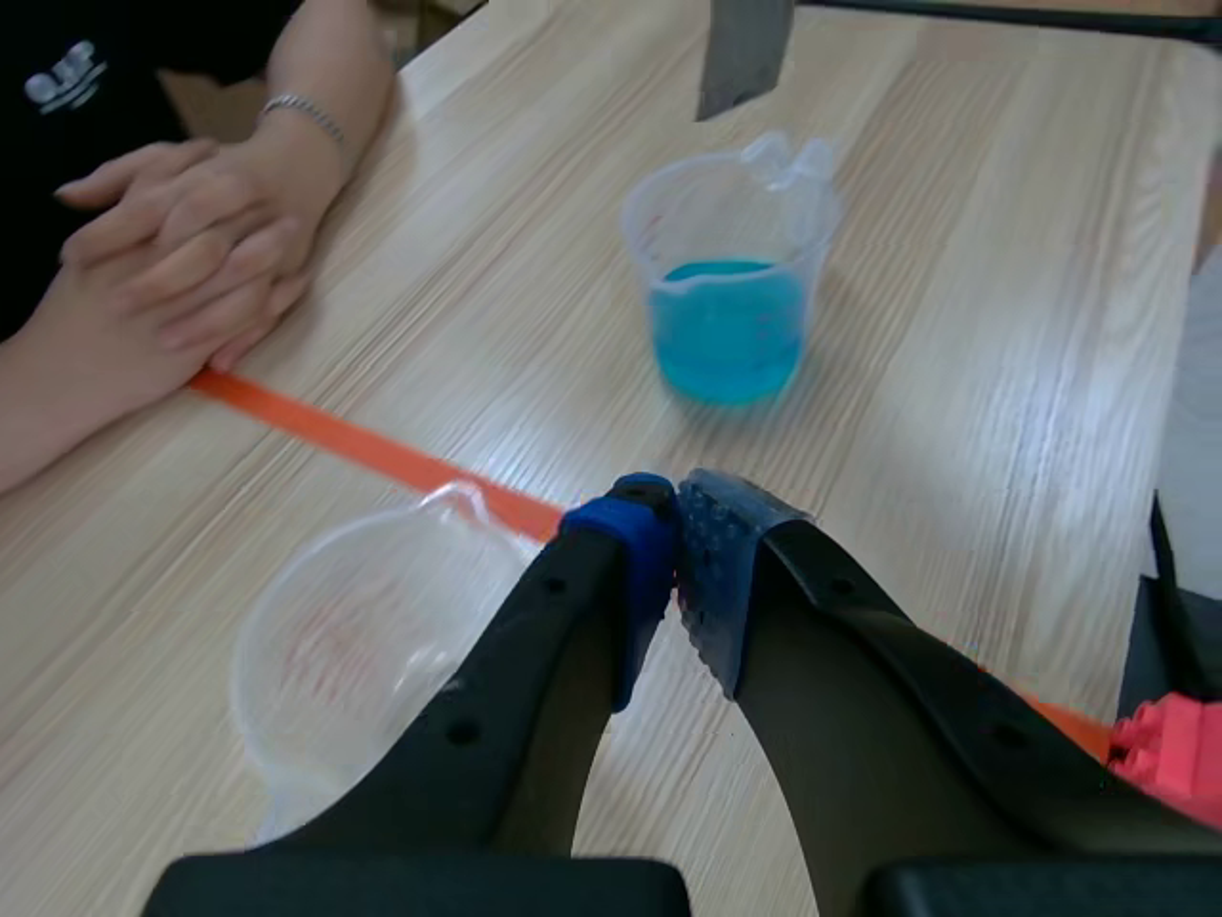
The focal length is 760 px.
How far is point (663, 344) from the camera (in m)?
0.352
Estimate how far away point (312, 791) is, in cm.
20.0
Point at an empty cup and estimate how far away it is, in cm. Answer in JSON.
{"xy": [359, 652], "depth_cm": 26.4}
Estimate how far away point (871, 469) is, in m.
0.337
